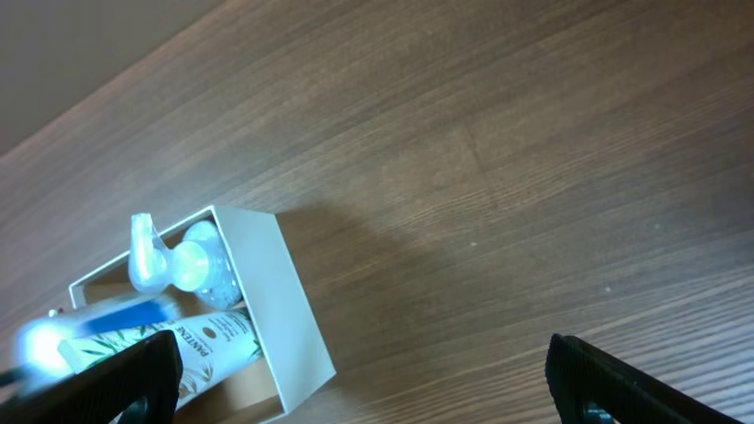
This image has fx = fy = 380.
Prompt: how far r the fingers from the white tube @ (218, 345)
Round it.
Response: 26 cm

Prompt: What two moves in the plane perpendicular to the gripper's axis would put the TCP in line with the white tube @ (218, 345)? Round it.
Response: 13 cm left / 16 cm down

